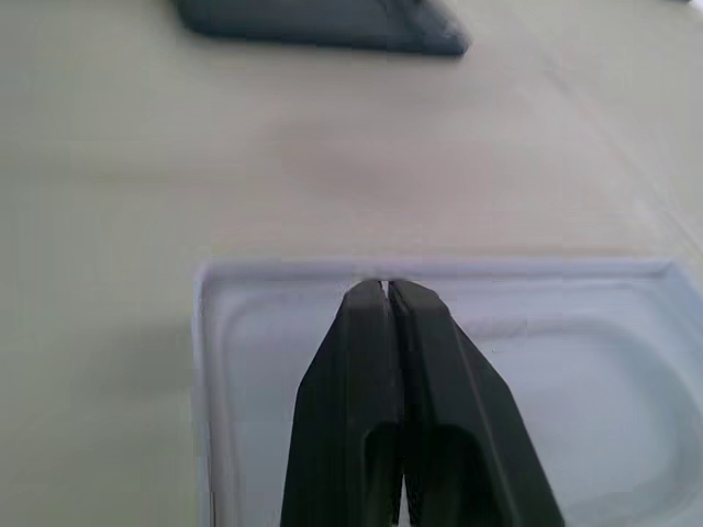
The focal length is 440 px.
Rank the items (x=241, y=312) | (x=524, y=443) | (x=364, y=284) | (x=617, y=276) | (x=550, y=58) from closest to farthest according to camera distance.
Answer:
(x=524, y=443) < (x=364, y=284) < (x=241, y=312) < (x=617, y=276) < (x=550, y=58)

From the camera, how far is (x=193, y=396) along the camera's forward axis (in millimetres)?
105

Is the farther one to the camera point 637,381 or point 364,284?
point 637,381

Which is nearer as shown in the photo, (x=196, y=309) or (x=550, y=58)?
(x=196, y=309)

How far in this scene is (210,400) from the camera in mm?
109

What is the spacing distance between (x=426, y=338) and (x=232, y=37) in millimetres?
190

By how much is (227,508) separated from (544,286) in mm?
141

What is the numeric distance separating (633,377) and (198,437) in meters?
0.152

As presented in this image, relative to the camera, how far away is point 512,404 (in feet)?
0.207

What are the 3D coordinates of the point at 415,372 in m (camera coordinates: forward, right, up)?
(0.064, 0.010, -0.016)

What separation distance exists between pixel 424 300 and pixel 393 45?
8.42 inches

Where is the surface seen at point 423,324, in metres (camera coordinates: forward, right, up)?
(0.071, 0.012, -0.010)

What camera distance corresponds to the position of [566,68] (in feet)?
1.051

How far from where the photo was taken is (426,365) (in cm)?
6.3

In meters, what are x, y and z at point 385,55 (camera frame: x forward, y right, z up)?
(0.247, 0.022, 0.118)

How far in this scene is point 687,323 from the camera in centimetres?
18.8

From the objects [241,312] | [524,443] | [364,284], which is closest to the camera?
[524,443]

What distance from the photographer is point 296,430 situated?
6.2cm

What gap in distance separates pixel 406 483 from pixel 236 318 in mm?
75

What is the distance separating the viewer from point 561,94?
0.291 m

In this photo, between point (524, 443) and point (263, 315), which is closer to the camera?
point (524, 443)

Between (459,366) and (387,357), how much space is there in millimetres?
11

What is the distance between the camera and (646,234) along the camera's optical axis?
0.734 ft
